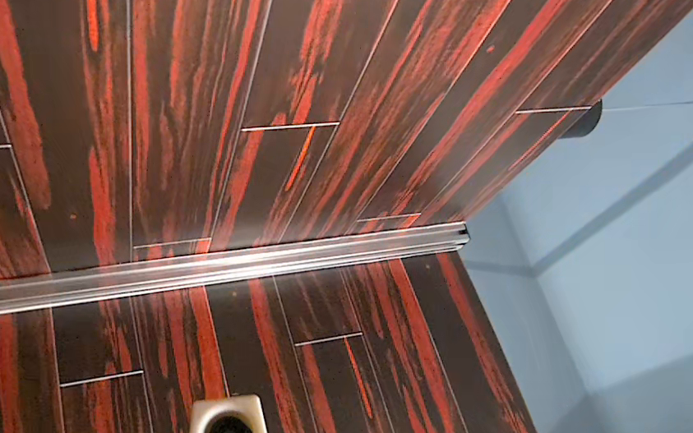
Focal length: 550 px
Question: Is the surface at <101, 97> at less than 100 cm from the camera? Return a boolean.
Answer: true

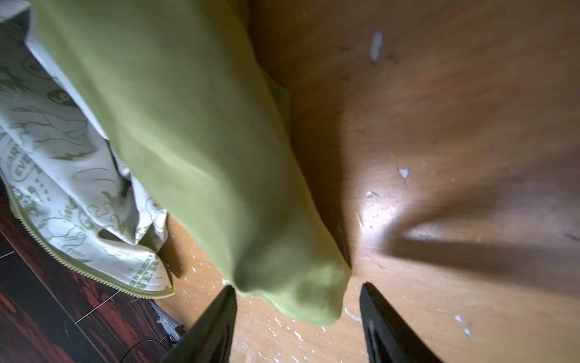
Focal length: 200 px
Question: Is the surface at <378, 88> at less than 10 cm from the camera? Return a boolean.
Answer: true

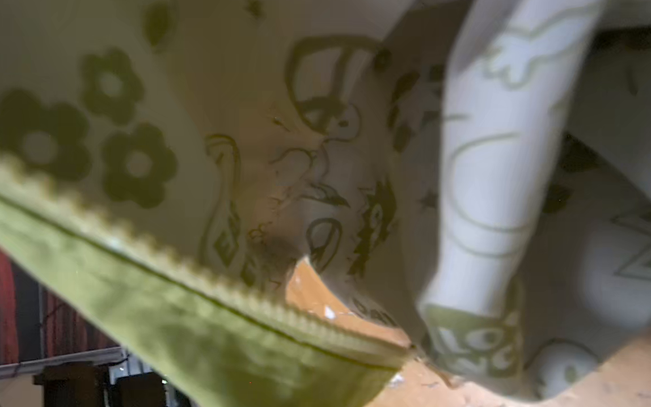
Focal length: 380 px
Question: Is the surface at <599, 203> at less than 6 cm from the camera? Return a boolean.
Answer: false

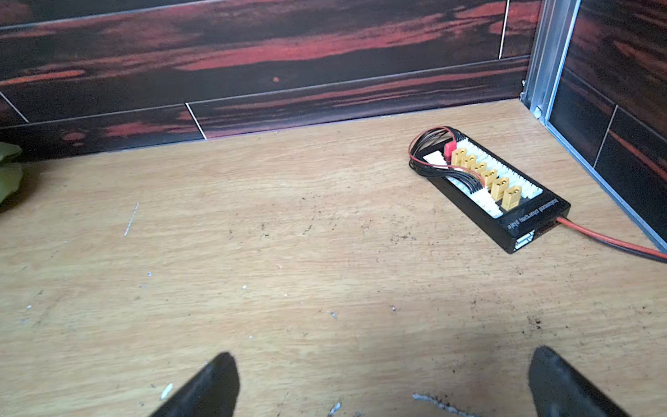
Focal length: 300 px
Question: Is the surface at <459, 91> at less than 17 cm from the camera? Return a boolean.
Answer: false

